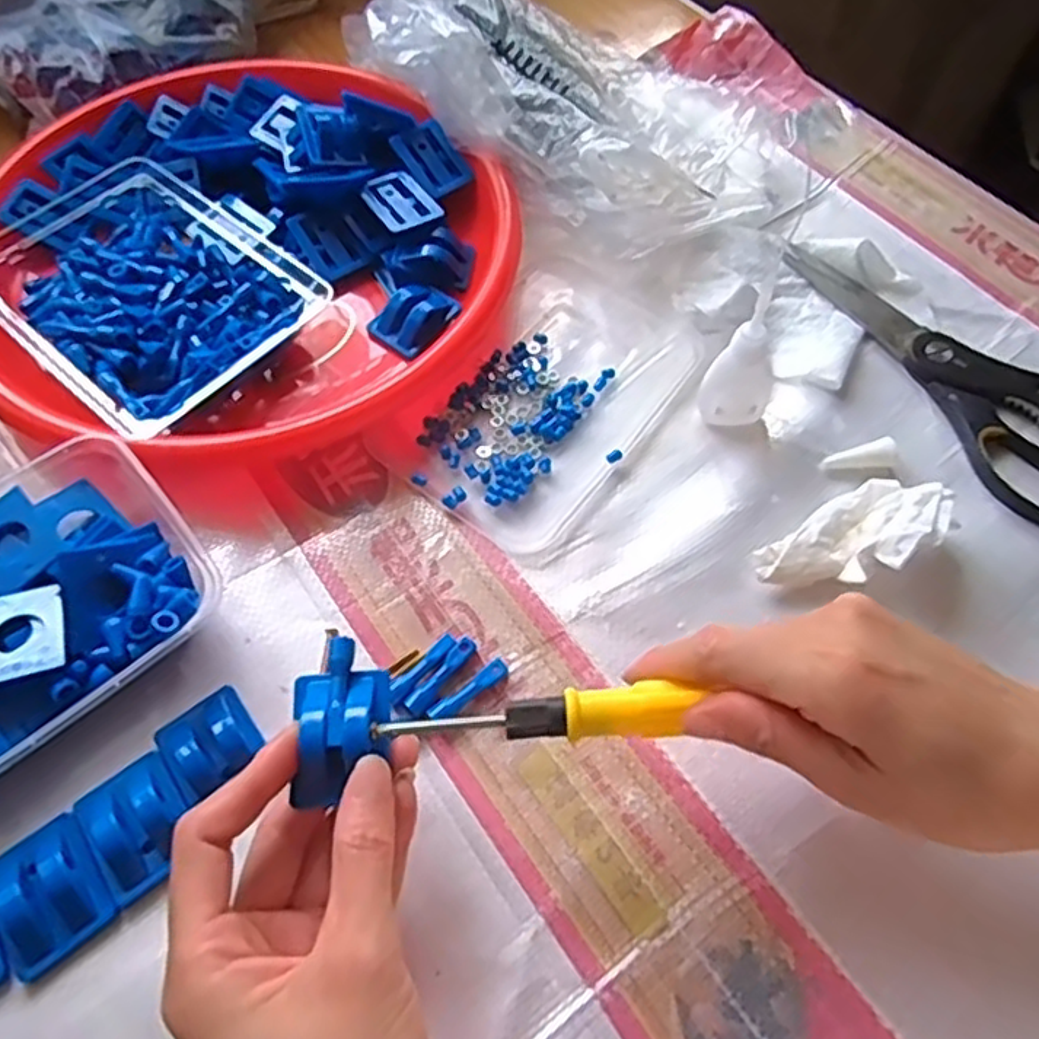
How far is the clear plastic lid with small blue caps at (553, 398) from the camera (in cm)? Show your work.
Endpoints: (638, 285), (476, 526)
True size ~ 15.2 cm
Apparent size = sqrt((638 - 476)**2 + (526 - 285)**2) = 290 px
Focal length ~ 840 px
Distance = focal length * true size / apparent size = 840 * 15.2 / 290 = 44.0 cm
